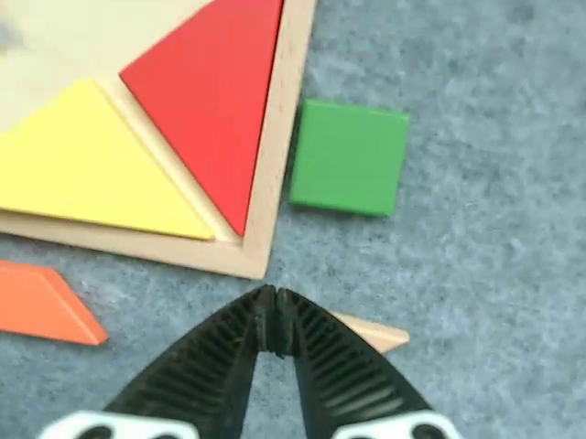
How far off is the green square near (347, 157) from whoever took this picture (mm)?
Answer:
About 136 millimeters.
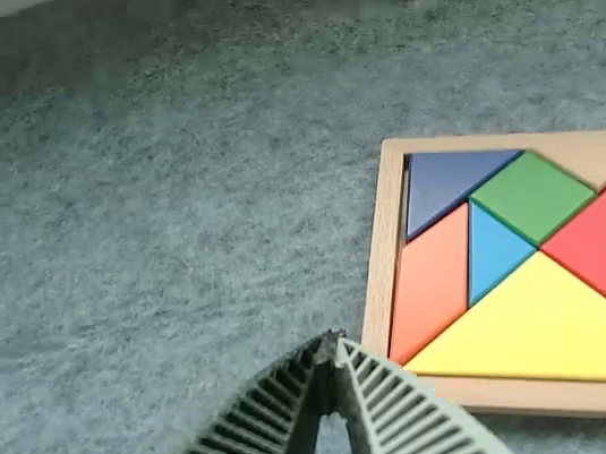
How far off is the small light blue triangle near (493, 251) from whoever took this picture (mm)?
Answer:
About 191 millimeters.
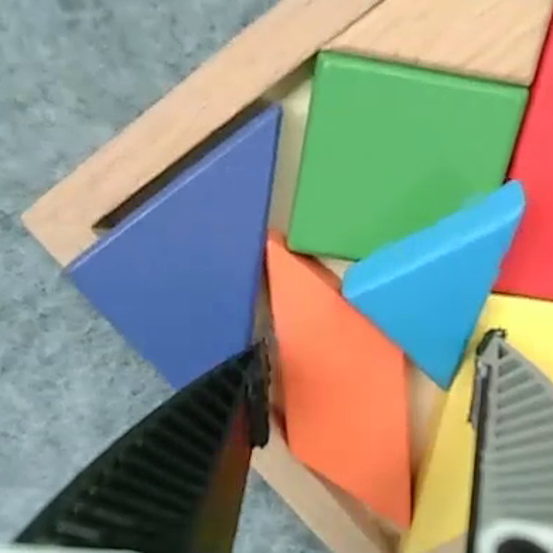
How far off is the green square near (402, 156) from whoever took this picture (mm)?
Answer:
About 108 millimeters.
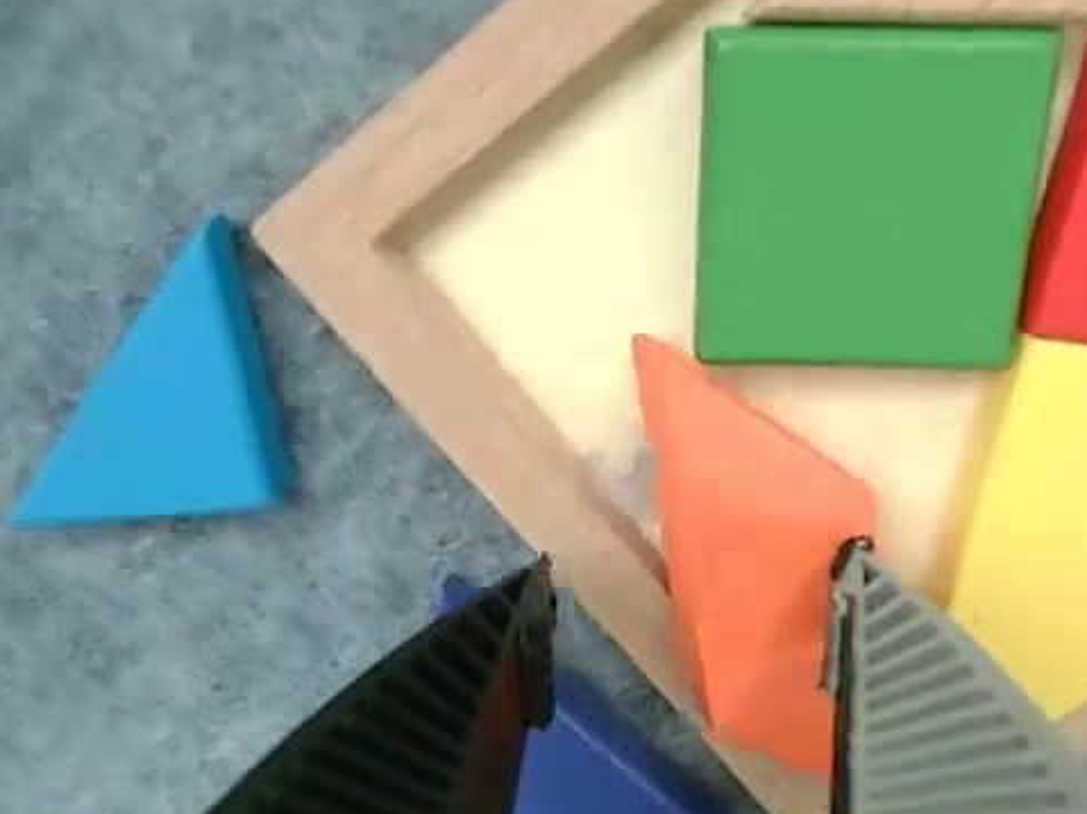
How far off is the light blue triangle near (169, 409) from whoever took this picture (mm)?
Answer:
About 119 millimeters.
